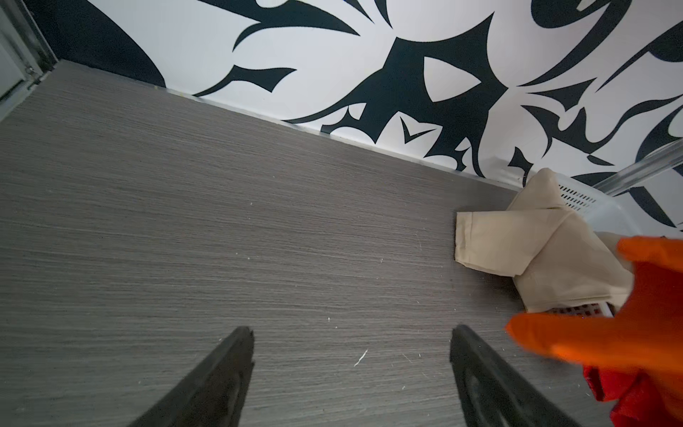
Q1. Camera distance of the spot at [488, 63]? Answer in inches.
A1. 15.7 in

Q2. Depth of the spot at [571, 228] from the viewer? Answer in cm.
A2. 33.0 cm

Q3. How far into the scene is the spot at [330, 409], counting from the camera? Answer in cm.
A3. 25.1 cm

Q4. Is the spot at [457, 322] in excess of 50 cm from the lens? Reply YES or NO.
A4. NO

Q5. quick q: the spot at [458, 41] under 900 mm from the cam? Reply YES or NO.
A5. YES

